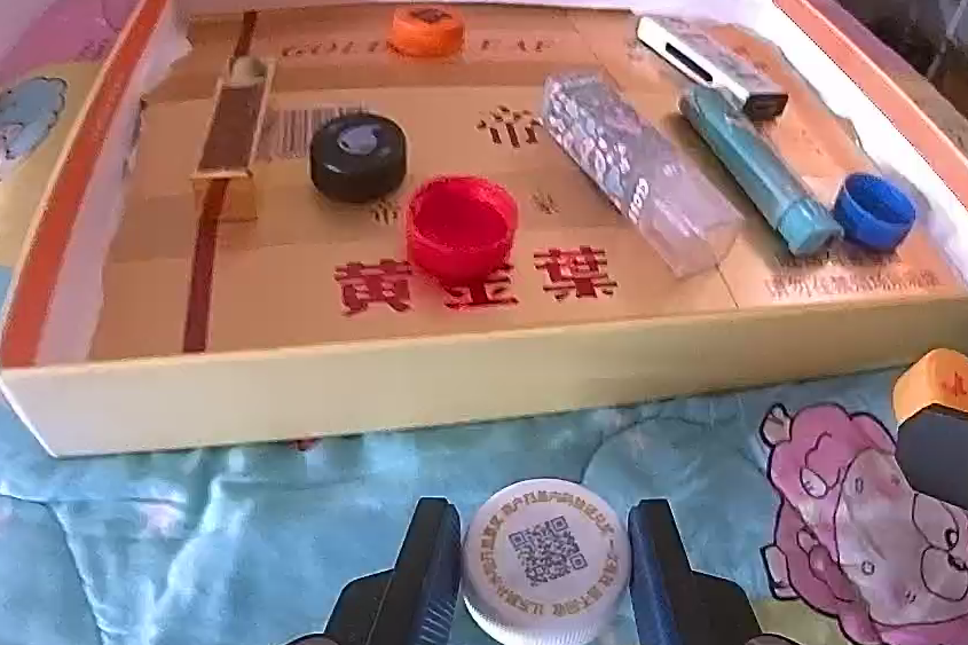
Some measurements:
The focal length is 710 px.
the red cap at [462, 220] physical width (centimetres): 3.0
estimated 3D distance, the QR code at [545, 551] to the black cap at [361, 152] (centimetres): 13.3
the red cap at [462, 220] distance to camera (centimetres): 19.8
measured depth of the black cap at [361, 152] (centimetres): 19.7
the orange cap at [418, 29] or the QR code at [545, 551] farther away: orange cap
